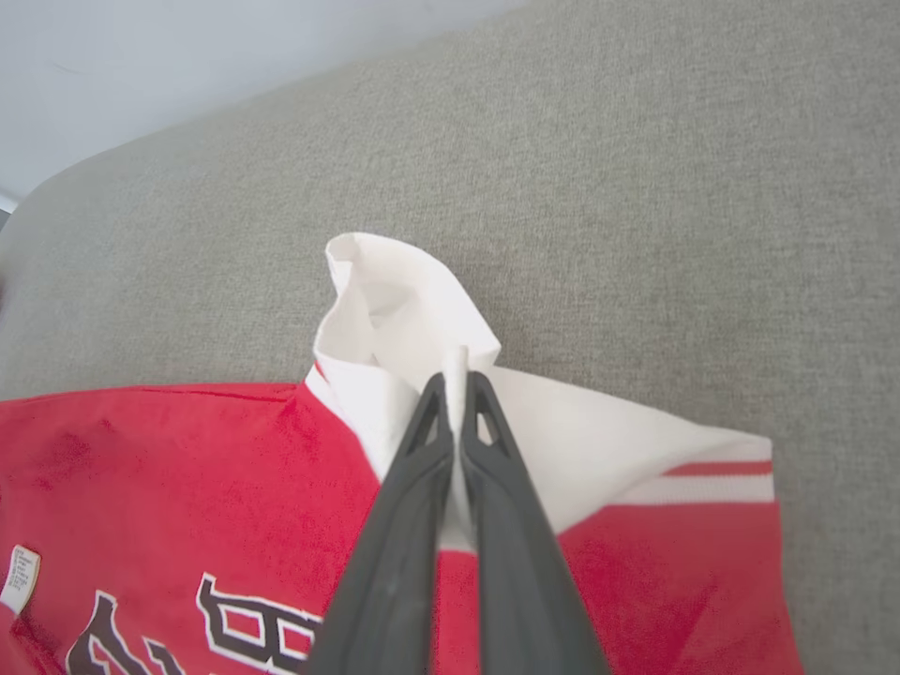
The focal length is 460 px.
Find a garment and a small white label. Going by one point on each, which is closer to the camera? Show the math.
Garment: at (179, 495), depth ≈ 20.6 cm
Small white label: at (25, 559), depth ≈ 23.7 cm
Comparison: 20.6 < 23.7
Closer: garment
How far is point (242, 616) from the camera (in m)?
0.17
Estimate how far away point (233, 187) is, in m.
0.28
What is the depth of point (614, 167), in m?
0.18
